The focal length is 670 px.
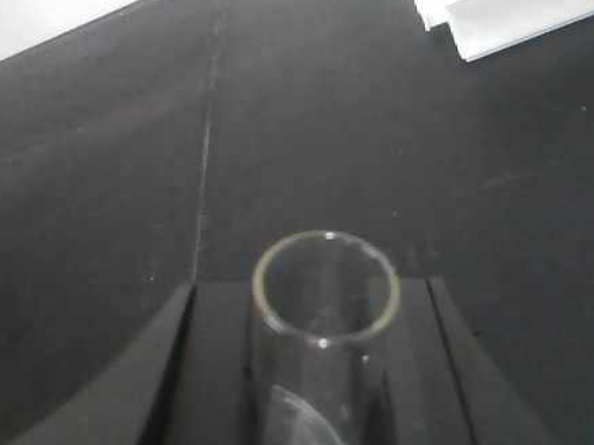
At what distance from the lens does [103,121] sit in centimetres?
49.7

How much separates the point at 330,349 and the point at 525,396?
168 mm

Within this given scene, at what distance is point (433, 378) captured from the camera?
88mm

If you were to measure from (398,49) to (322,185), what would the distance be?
109 millimetres

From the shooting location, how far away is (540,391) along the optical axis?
23.2 cm

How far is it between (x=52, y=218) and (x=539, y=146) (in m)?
0.306

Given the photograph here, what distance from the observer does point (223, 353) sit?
0.093 m

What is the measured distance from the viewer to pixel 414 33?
395 mm

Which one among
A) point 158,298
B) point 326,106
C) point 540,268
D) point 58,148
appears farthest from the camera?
point 58,148

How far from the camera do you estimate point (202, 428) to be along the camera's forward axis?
0.081 m

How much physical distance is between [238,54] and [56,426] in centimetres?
42.8

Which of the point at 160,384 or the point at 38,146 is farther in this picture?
the point at 38,146

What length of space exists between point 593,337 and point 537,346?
1.9 centimetres

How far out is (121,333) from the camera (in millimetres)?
341

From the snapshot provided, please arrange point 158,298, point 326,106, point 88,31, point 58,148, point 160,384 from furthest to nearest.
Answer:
point 88,31 > point 58,148 > point 326,106 > point 158,298 > point 160,384

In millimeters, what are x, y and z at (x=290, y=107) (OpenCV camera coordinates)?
(-5, -70, 403)

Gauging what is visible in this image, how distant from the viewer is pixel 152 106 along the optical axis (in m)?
0.481

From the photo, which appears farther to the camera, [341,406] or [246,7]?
[246,7]

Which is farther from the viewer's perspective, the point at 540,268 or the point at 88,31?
the point at 88,31

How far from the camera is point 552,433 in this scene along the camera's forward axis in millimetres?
222

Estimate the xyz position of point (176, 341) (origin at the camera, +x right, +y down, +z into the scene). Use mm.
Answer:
(-16, 16, 93)

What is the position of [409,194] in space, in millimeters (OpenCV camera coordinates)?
(53, -13, 314)

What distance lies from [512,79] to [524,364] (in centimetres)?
15.6
